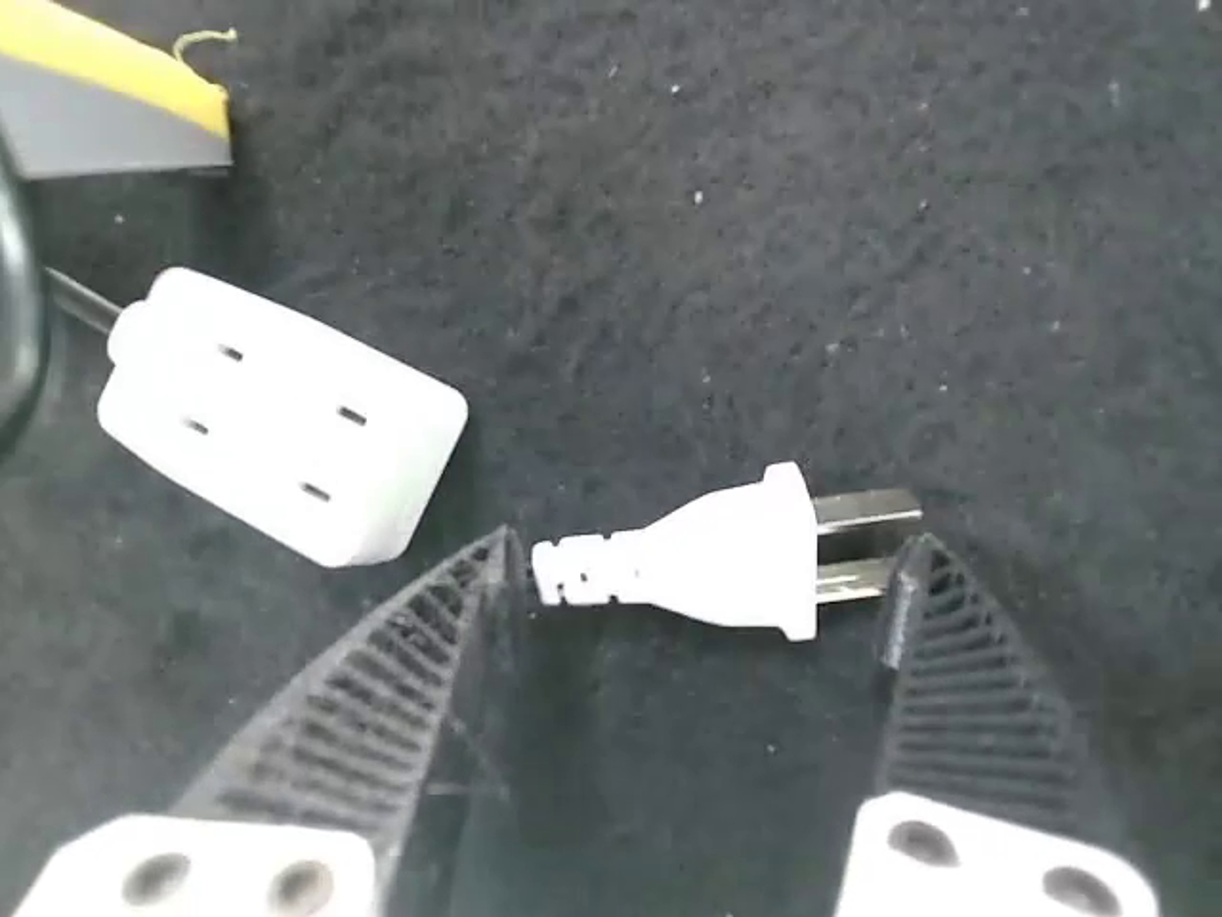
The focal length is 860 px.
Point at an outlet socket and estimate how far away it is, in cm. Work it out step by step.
Position in the image: (287, 438)
Edges: (110, 340), (430, 498)
Apparent size = √((430 − 110)² + (498 − 340)²) = 357 px
Real size ≈ 5.3 cm
Distance = focal length × real size ÷ apparent size = 860 × 5.3 ÷ 357 = 12.8 cm
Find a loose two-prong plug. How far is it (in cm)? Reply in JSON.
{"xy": [755, 549], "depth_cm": 11.8}
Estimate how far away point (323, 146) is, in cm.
14.4
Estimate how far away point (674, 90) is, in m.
0.134
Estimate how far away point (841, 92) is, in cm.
12.9
